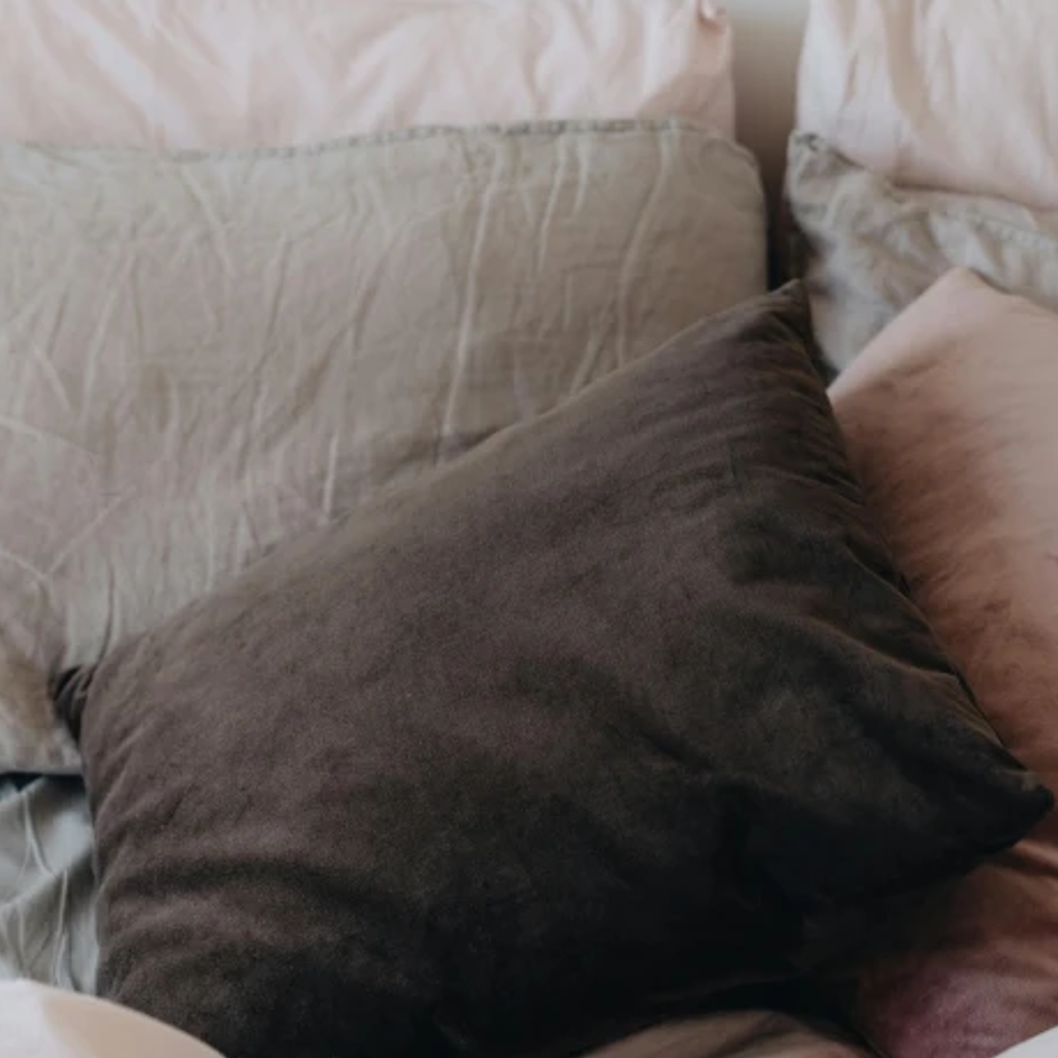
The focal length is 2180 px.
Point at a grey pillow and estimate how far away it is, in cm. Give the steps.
Position in the image: (535, 738)
Endpoints: (100, 932), (895, 586)
Apparent size = √((895 − 100)² + (932 − 586)²) = 867 px
True size ≈ 43.0 cm
Distance from the camera = focal length × true size / apparent size = 2180 × 43.0 / 867 = 108.1 cm
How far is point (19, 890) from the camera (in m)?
1.24
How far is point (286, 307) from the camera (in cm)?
133.1
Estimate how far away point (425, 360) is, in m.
1.33
